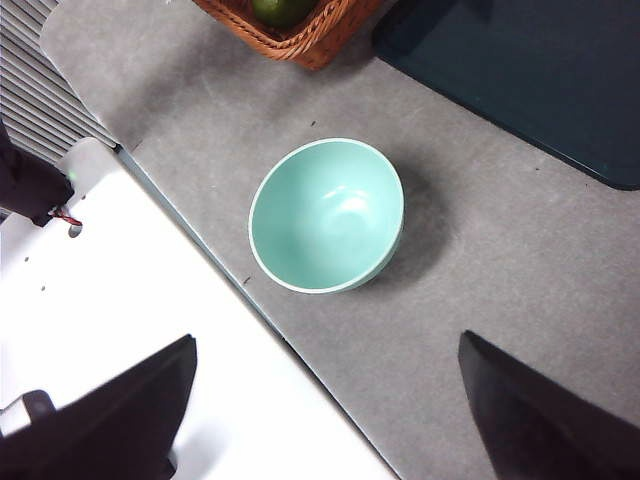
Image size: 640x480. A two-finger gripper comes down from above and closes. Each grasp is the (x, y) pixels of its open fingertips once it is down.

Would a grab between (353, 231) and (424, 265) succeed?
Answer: Yes

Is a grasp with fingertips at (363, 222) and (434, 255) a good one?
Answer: Yes

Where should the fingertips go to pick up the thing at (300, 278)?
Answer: [[322, 234], [354, 331]]

